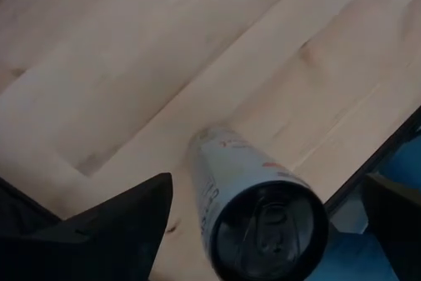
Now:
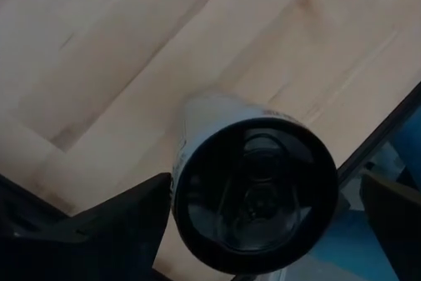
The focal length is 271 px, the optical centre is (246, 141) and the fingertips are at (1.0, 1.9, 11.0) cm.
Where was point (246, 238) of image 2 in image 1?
[262, 267]
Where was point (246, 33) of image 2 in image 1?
[255, 79]
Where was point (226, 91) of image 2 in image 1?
[235, 127]
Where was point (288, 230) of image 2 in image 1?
[291, 261]
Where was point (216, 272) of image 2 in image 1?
out of view
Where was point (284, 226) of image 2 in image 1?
[288, 258]
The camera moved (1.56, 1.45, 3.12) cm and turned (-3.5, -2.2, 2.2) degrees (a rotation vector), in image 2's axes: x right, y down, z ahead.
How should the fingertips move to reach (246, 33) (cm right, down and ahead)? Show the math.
In image 1: (255, 79)
Lens distortion: small
With the camera's turn undone = (255, 79) rotated by (3.5, 2.2, -2.2) degrees = (263, 61)
Shift in y = 61 - 33 = 28 px
Pixels from centre = 61 - 141 = -80 px
Depth = (focal length · move down - pixels from centre · move ahead) / shift = (271 · 1.45 - (-80) · 3.12) / 28 = (392.95 - (-249.6)) / 28 = 642.55 / 28 = 22.9 cm
Right of the camera = (x - centre x) · depth / focal length = (246 - 246) · 22.9 / 271 = 0.0 cm
Down from the camera = (y - centre y) · depth / focal length = (33 - 141) · 22.9 / 271 = -9.1 cm
From the fingertips = (right, down, depth) - fingertips = (0.0, -9.1, 22.9) - (1.0, 1.9, 11.0) = (-1.0, -11.0, 11.9) cm
Between the fingers? no
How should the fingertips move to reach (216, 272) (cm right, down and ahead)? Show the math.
In image 1: out of view, so can't triangulate
Depth by eye ≈ 27.9 cm
Right of the camera ≈ -3.2 cm
Down from the camera ≈ 13.6 cm
From the fingertips = (right, down, depth) - fingertips = (-3.2, 13.6, 27.9) - (1.0, 1.9, 11.0) = (-4.2, 11.7, 16.9) cm
Between the fingers? no
